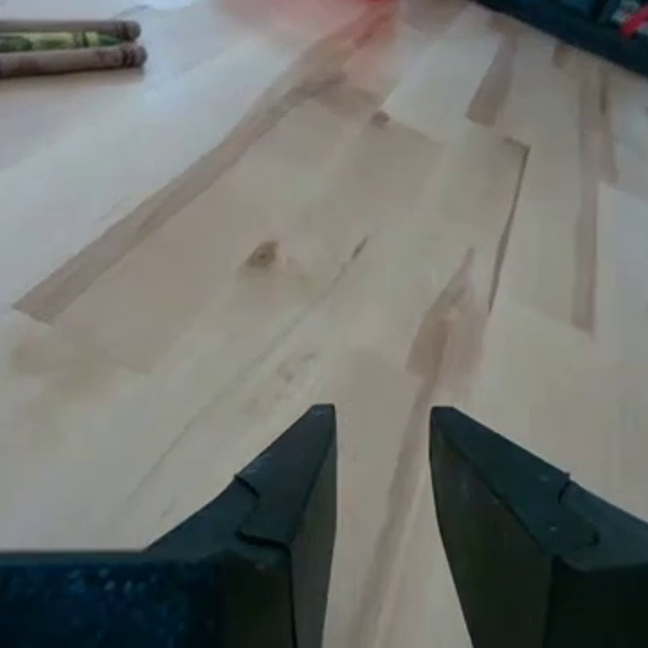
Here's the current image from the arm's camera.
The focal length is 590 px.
(1) Is a left pan the correct fix for the crayon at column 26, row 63 being off-centre? Format: JSON
Solution: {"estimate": "yes"}
(2) Would pushing the crayon toward the gripper mean moving it leftward in the camera's view? Format: JSON
Solution: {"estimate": "no"}
